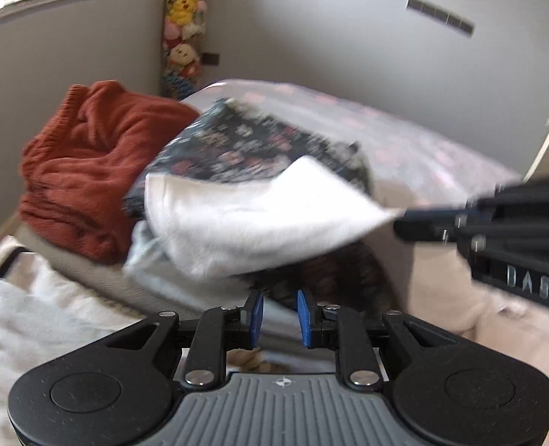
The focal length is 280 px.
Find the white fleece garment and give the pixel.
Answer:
(251,221)

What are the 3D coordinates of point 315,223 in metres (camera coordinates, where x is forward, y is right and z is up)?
(0.197, 0.029, 0.000)

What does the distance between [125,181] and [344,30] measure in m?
1.638

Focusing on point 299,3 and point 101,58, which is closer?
point 101,58

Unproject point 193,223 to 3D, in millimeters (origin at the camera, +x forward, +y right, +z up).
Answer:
(183, -54, 0)

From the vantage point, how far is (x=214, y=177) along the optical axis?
23.6 cm

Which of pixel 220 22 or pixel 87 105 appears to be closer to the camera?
pixel 87 105

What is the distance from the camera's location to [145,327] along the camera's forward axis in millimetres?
84

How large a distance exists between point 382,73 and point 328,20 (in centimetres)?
46.2

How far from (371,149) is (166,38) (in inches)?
61.12

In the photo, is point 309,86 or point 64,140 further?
point 309,86

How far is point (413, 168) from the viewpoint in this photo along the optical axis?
630 millimetres

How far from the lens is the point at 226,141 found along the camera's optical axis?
28.3cm

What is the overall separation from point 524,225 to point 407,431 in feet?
0.297

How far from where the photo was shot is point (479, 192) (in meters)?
0.646

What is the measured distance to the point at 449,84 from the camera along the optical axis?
133.2cm

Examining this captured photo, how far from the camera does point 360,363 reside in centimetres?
6.5

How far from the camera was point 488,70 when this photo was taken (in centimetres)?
116.9
